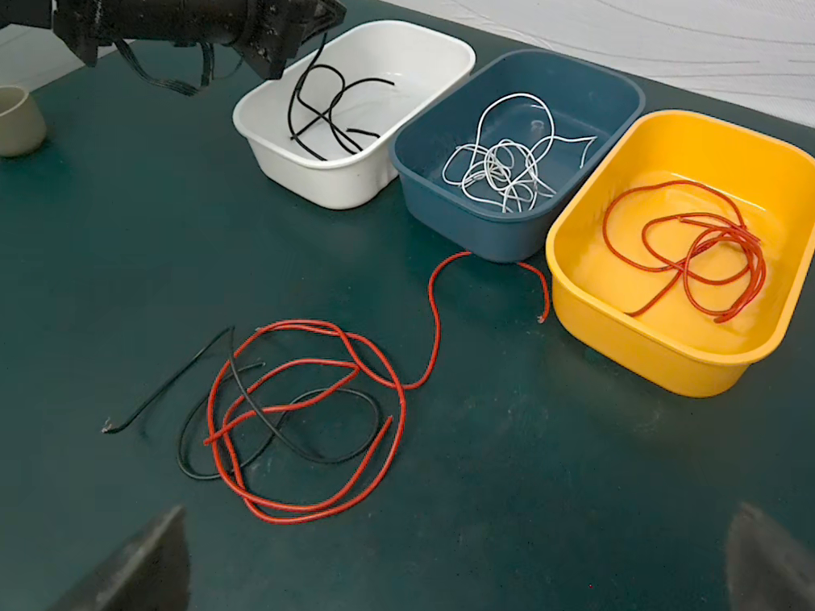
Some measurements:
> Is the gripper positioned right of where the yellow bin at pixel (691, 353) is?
no
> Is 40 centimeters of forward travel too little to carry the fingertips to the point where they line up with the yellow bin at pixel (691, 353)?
no
